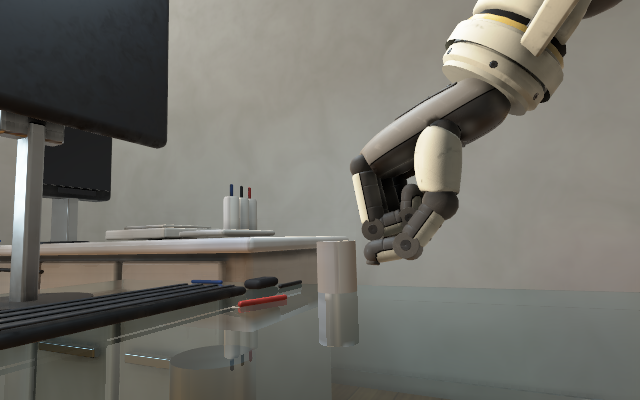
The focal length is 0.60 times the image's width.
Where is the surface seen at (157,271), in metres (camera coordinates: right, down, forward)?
(-0.618, 0.272, 1.494)

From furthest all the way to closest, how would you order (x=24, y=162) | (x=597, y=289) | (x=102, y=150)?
(x=102, y=150)
(x=597, y=289)
(x=24, y=162)

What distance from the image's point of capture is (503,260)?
6.912 ft

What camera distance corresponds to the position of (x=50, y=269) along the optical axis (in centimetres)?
176.8

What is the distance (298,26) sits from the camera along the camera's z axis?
109.30 inches

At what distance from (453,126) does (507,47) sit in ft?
0.15

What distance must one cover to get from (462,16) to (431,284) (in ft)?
5.16

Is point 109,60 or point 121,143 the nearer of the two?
point 109,60

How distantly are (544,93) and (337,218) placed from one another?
2.32m

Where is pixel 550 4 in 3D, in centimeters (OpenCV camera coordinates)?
(9.9, -8.4, 16.9)

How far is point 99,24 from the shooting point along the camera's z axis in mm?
1033

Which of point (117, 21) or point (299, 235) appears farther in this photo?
point (299, 235)

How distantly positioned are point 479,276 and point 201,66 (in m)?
2.54

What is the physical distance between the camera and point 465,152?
2.23 m

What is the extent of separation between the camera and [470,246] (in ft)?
7.16

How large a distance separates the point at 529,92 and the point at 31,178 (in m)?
1.05

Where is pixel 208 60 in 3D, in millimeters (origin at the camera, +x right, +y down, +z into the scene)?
(-882, -1104, 3106)

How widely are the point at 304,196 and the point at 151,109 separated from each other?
5.079 ft

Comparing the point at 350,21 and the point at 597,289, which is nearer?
the point at 597,289

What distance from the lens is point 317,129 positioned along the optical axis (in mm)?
2646

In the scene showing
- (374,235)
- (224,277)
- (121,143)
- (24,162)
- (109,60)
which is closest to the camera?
(374,235)

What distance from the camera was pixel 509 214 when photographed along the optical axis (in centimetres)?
211.2

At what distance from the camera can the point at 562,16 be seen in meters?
0.17
